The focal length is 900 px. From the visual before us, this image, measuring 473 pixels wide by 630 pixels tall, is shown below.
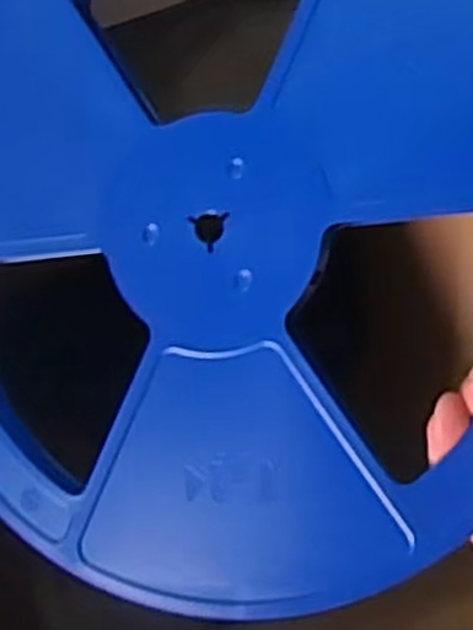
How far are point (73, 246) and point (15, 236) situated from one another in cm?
2.9

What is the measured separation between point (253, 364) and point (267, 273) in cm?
3.9

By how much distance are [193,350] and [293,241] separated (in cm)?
6.3

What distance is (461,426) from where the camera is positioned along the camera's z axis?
356 mm

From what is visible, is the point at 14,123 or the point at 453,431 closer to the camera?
the point at 453,431

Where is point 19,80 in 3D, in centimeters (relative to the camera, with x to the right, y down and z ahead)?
(-10.2, -11.0, 41.6)

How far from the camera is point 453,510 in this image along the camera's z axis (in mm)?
362

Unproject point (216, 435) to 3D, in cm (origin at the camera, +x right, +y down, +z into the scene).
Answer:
(-0.8, 5.0, 38.2)

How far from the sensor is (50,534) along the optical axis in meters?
0.412

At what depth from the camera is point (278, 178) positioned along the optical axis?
0.369 meters

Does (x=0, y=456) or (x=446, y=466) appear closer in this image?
(x=446, y=466)

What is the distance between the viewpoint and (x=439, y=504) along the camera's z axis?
0.362 meters

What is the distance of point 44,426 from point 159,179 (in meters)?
0.260

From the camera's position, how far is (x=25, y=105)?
416 mm

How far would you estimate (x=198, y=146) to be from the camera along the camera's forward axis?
1.246 feet

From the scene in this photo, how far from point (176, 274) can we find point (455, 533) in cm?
15.4

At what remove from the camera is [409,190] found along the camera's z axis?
1.168 ft

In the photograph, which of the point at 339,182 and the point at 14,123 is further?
the point at 14,123

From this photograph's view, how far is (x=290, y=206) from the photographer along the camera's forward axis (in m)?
0.369

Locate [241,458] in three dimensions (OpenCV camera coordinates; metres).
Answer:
(0.002, 0.059, 0.379)

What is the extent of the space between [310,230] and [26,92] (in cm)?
15.4
